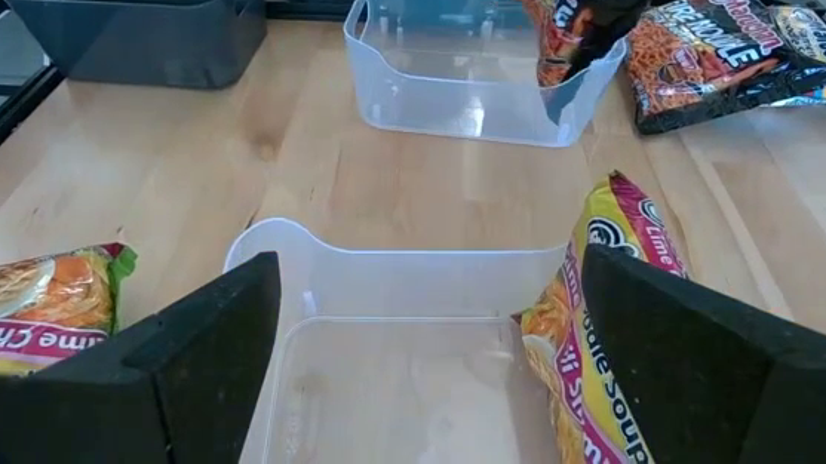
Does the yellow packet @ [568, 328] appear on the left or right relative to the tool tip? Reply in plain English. Pretty sure it's right.
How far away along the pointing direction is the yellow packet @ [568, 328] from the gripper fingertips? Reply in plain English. I'd say 75 mm.
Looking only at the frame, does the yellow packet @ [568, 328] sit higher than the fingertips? No.
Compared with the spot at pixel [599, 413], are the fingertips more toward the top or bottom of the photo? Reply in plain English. The fingertips are nearer the top of the photo than the spot at pixel [599, 413].
